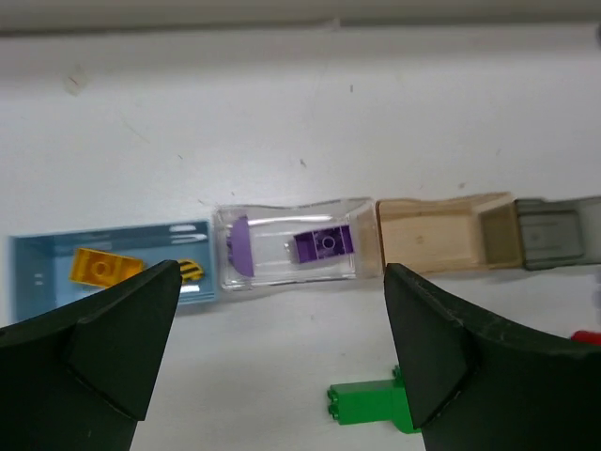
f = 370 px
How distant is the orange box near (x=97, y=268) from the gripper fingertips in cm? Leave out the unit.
26.3
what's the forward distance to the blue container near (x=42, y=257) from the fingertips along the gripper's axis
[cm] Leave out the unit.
11.6
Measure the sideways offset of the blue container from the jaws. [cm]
left by 23.5
